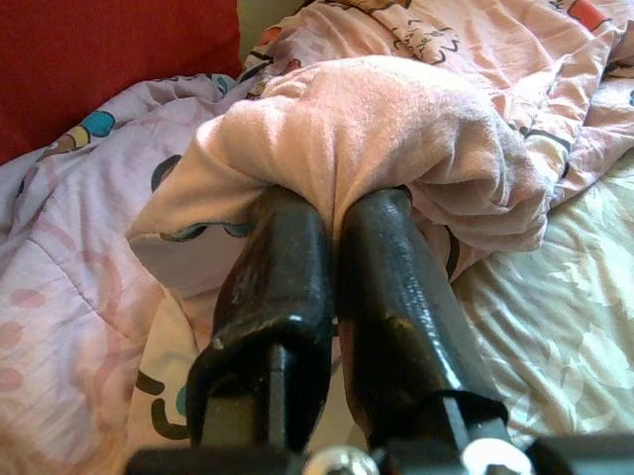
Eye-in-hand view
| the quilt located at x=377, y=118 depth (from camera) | 8 centimeters. |
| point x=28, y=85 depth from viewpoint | 39 centimeters. |
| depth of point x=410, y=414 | 7 centimeters. |
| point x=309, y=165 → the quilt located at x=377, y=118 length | 2 centimeters. |
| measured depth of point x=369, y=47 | 59 centimeters. |
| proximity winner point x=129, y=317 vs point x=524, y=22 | Point x=129, y=317. |
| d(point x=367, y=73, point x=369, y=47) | 57 centimeters. |
